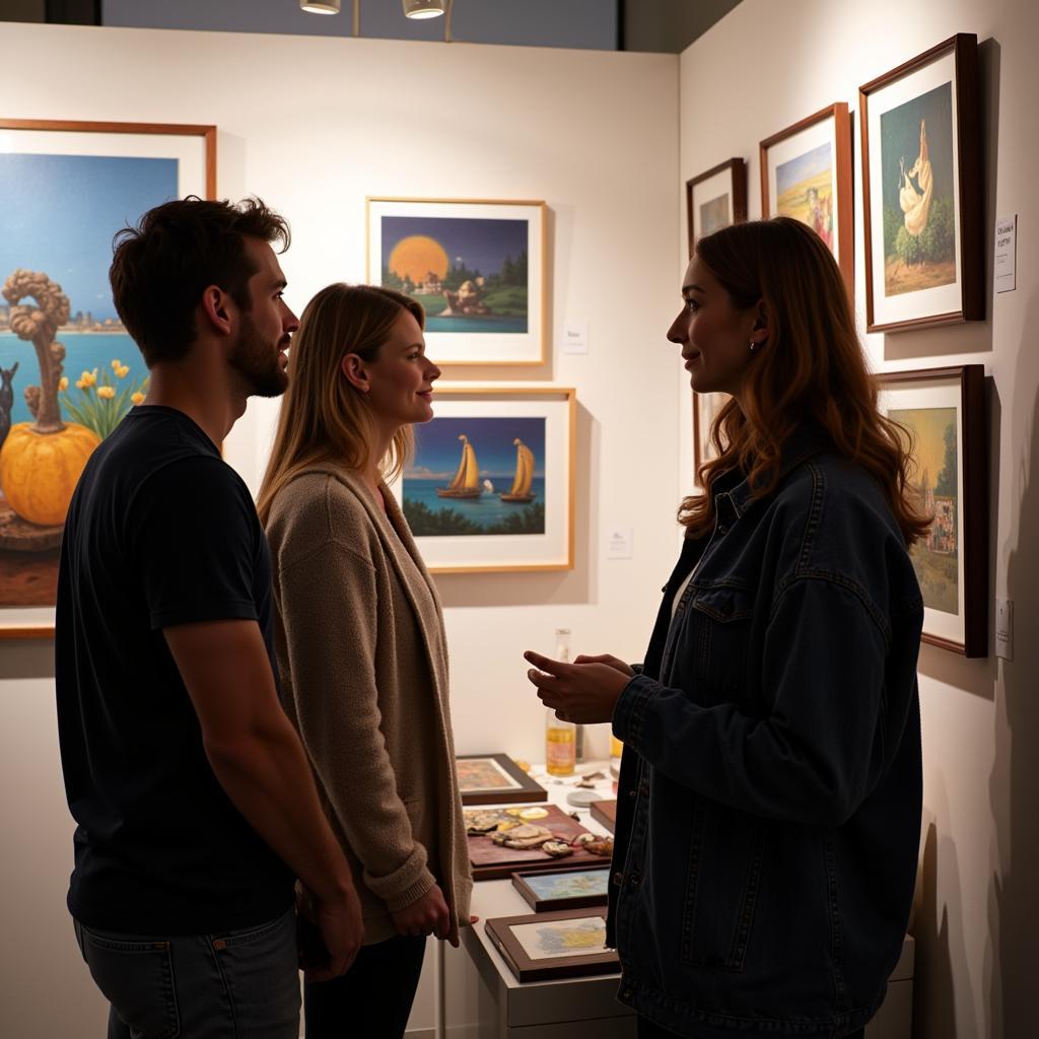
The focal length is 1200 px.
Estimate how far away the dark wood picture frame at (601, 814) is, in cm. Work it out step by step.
Opposite edges: (610, 799), (610, 833)
Actual span ≈ 8.1 cm
Span in the image = 833 - 799 = 34 px
Distance = focal length · actual span / span in the image = 1200 · 8.1 / 34 = 285.9 cm
